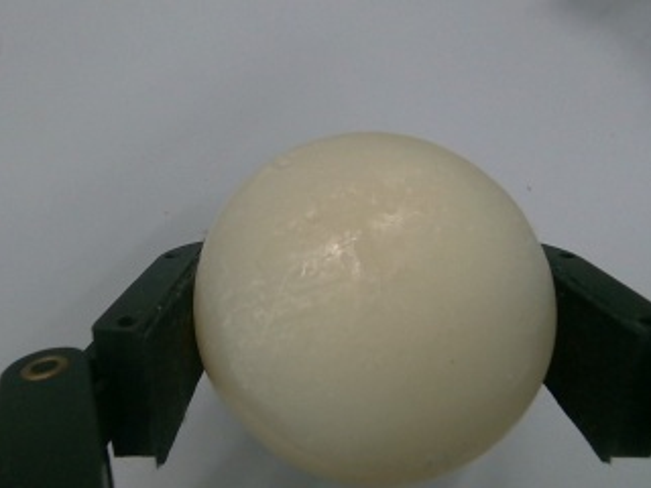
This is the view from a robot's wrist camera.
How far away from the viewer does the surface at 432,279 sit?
6.8 cm.

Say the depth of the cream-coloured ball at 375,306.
6.7 cm.

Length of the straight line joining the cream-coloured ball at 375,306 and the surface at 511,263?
2.5 cm.

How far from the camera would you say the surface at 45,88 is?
17.3 cm.

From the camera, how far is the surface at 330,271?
6.8 cm.

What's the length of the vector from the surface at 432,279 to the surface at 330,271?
1.6 cm.

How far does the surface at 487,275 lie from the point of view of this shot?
7.1 cm.

